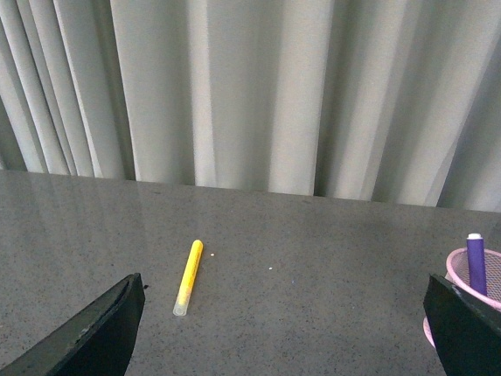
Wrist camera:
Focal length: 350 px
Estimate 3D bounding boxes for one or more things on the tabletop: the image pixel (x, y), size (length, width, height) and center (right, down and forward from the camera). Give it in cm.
1. yellow marker: [188, 280]; [12.0, 1.6, 1.6]; [-7.9, 11.4, 45.0] cm

